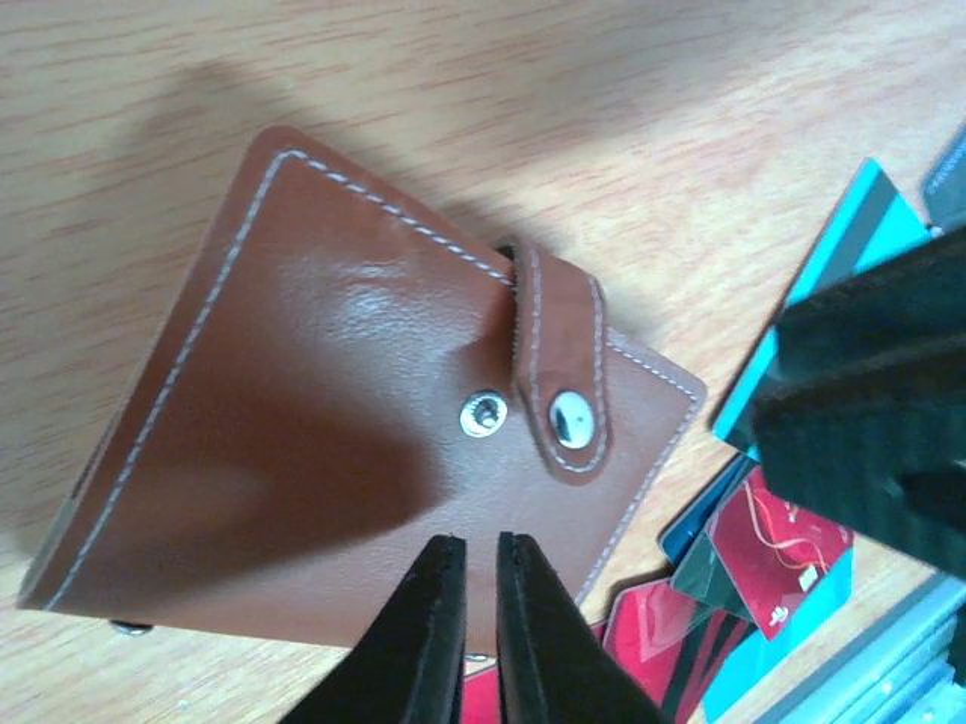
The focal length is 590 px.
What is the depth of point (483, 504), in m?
0.112
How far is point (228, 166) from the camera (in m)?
0.086
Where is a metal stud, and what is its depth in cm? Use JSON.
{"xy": [571, 414], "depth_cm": 9.8}
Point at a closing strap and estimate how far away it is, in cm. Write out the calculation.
Pixel: (562, 331)
Edges: (556, 258), (565, 480)
Size in the image = √((565 − 556)² + (480 − 258)²) = 222 px
Real size ≈ 3.7 cm
Depth = focal length × real size ÷ size in the image = 590 × 3.7 ÷ 222 = 9.8 cm
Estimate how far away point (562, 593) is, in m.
0.072
